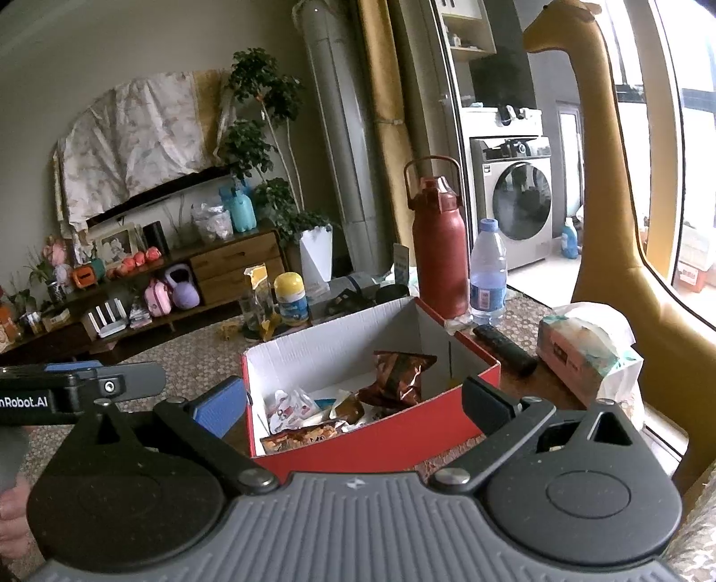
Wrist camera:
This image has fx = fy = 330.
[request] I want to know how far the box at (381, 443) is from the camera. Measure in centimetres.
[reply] 30.9 centimetres
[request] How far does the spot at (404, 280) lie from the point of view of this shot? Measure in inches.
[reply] 27.9 inches
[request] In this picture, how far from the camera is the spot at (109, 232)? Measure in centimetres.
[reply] 170.4 centimetres
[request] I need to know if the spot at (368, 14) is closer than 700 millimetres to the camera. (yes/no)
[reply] no
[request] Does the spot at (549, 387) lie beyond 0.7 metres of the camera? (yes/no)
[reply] no
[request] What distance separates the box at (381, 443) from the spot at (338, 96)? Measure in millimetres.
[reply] 1685 millimetres
